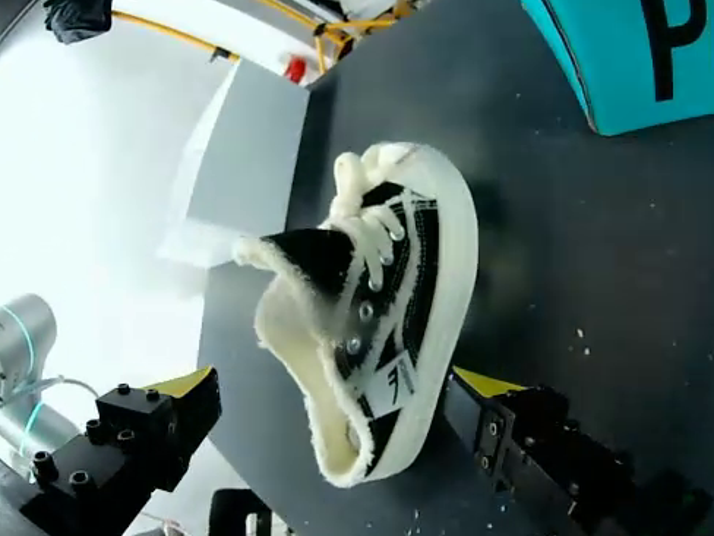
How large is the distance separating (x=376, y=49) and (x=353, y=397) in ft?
1.40

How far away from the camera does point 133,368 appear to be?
1139 millimetres

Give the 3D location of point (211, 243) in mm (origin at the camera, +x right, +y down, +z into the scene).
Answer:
(-232, -39, 457)

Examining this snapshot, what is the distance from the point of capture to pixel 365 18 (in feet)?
5.86

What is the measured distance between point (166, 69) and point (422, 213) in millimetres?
1913

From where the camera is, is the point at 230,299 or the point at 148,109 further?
the point at 148,109

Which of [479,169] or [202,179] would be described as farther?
[202,179]

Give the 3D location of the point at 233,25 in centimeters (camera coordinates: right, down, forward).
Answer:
(-79.3, -163.0, 147.9)

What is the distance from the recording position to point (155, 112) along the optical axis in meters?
1.25

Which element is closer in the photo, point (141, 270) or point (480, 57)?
point (480, 57)

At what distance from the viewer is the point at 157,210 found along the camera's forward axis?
1.28m

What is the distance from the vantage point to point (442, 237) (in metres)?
0.19

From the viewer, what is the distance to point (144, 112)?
3.953 feet

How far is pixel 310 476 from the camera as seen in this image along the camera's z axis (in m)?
0.27

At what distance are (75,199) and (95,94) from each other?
61.2 centimetres

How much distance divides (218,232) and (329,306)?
1.013 feet

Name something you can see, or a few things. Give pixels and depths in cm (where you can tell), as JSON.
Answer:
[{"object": "shoe", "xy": [376, 300], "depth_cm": 16.6}, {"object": "shoebox", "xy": [656, 21]}]

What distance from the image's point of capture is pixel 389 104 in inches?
12.18
